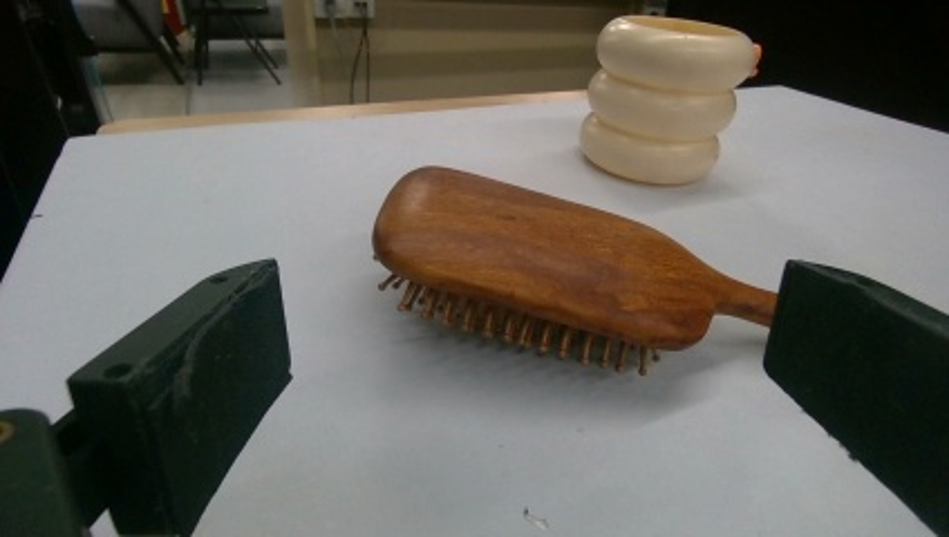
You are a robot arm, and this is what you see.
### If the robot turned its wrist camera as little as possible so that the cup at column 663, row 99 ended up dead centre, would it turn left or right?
right

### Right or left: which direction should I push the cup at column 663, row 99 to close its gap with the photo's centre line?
left

